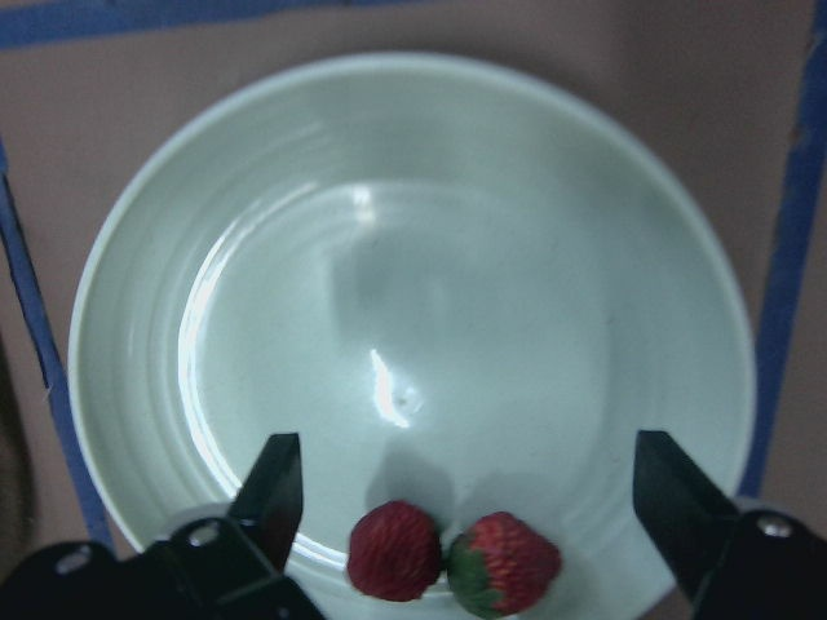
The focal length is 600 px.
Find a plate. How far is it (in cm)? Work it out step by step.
Pixel: (411, 261)
Edges: (71, 336), (748, 336)
Apparent size = 748 - 71 = 677 px
True size ~ 18.8 cm
Distance from the camera = focal length * true size / apparent size = 600 * 18.8 / 677 = 16.7 cm
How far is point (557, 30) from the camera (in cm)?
15.6
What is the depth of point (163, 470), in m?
0.201
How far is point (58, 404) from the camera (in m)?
0.216
